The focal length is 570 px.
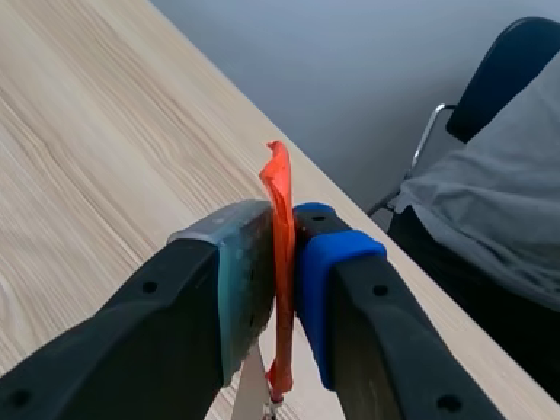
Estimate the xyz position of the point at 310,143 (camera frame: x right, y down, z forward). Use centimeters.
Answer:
(6.0, -12.8, 109.3)

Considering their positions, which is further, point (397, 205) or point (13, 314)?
point (397, 205)

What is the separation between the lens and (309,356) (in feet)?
1.465

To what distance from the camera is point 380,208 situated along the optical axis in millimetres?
1071

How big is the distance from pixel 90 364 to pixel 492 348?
493 mm

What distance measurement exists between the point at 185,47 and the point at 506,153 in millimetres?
433

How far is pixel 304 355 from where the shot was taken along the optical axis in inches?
17.60

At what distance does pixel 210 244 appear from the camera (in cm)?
10.1

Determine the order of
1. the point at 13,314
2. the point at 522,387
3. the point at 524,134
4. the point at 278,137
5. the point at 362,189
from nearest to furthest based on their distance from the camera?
the point at 13,314
the point at 522,387
the point at 278,137
the point at 524,134
the point at 362,189

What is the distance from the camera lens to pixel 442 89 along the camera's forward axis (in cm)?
98.9

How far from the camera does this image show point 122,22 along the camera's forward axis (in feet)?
2.147

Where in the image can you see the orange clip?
(278, 191)

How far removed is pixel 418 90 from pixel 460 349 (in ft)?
2.005

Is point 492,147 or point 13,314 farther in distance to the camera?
point 492,147

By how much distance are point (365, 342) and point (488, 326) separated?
76.1cm

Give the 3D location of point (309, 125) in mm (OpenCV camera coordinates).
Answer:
(56, -157, 1062)

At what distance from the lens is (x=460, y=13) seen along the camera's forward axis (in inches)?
34.69

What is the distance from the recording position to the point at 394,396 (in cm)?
6.7
